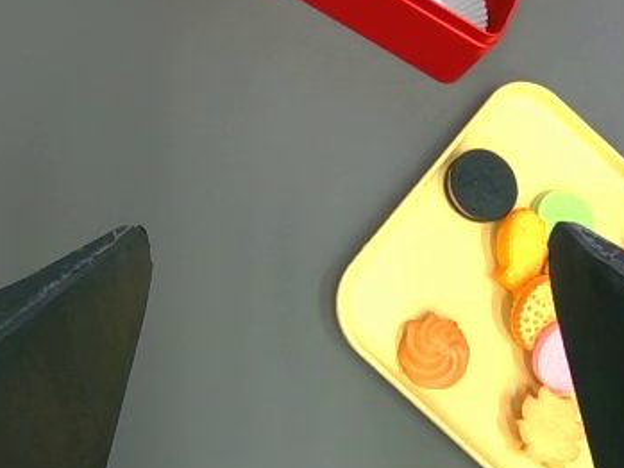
Prompt: If you cropped rows off the bottom of the photo one at a time, which of the orange cookie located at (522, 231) or the orange swirl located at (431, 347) would disappear first?
Response: the orange swirl

Prompt: After turning the picture upside down, would the orange cookie end up nearer the bottom edge than the orange swirl?
Response: yes

